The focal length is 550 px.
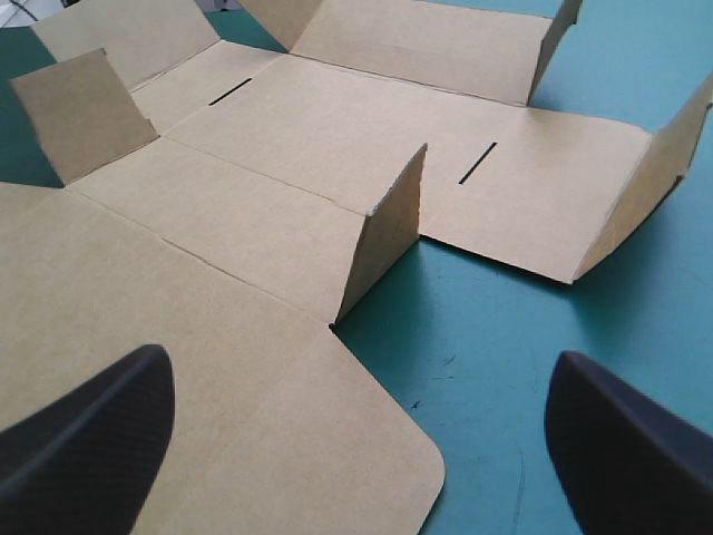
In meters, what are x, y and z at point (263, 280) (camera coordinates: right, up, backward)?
(-0.061, -0.026, -0.366)

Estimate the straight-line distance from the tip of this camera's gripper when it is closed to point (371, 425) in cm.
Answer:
17.3

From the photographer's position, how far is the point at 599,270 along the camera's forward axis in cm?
34.4

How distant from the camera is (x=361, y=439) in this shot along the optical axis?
0.915ft

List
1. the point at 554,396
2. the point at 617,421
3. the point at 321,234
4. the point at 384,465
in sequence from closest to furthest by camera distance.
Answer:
the point at 617,421
the point at 554,396
the point at 384,465
the point at 321,234

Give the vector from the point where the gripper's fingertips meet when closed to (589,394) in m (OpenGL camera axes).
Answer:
(0.042, 0.004, 0.020)

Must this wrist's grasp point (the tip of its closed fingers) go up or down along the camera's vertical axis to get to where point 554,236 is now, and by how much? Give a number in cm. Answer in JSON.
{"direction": "up", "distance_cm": 3.5}

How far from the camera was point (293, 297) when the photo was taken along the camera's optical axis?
352 mm

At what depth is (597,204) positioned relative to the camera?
0.385m

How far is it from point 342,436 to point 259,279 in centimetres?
12.7

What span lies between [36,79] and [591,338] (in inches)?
17.50

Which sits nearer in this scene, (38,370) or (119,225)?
(38,370)

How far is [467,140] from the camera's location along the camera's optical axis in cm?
45.7

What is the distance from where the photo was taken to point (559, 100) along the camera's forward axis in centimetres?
48.8

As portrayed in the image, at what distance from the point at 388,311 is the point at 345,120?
0.226m

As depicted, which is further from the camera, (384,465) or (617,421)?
(384,465)

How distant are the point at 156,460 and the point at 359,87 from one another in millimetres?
474

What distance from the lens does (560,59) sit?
54.0 cm

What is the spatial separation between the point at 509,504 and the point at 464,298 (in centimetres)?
12.1

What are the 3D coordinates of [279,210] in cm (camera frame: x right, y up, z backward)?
(-5.8, 2.4, -41.7)

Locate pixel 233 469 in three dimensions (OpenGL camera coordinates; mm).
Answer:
(-60, -113, -274)

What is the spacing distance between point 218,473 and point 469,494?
0.398ft

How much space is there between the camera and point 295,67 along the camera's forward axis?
588mm

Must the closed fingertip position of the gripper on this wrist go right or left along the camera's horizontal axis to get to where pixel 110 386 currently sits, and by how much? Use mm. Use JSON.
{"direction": "left", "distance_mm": 44}

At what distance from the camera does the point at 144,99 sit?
0.568m

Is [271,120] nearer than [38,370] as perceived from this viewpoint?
No

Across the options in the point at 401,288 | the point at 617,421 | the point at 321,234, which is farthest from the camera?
the point at 321,234
